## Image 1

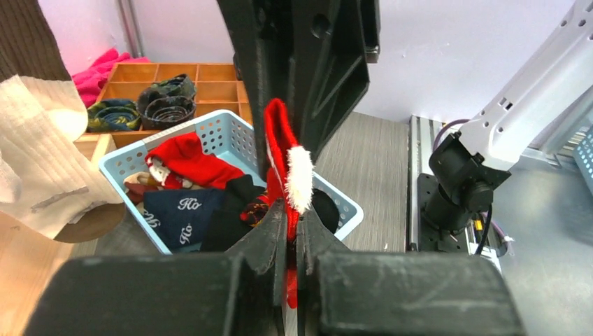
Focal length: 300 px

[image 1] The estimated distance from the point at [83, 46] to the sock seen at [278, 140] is 733 millimeters.
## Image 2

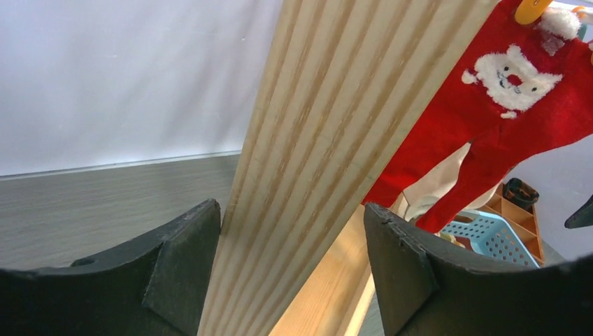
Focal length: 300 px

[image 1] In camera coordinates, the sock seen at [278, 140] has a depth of 148 millimeters.
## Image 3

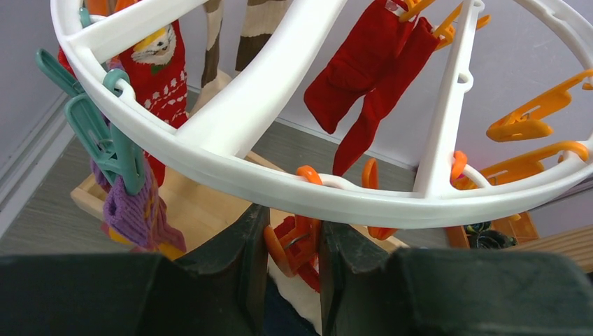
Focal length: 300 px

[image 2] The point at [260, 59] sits 548 millimeters from the camera.
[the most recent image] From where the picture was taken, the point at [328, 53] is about 595 millimeters away.
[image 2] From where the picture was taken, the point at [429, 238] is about 95 millimeters away.
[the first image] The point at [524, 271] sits 435 millimeters from the camera.
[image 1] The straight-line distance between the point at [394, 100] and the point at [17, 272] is 715 millimeters.
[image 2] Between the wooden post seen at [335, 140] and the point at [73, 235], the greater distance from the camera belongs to the point at [73, 235].
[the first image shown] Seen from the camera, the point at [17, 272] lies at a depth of 353 millimeters.
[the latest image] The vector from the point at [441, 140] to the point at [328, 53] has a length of 528 millimeters.
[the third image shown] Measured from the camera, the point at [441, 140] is 114 millimeters away.
